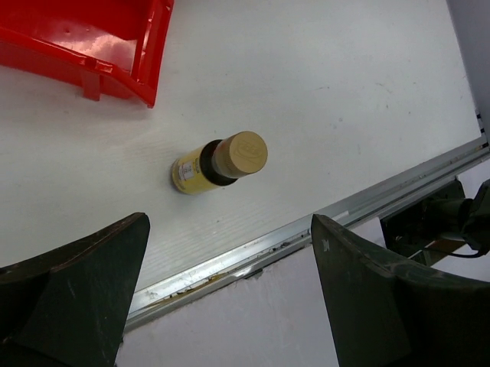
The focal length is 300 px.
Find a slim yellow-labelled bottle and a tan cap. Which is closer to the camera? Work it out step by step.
Slim yellow-labelled bottle: at (213, 166), depth ~ 22.0 cm
Tan cap: at (240, 156), depth ~ 19.1 cm
Compare the depths: 19.1 < 22.0
Answer: tan cap
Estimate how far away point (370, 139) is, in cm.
44.6
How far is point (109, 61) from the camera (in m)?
0.302
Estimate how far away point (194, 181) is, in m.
0.255
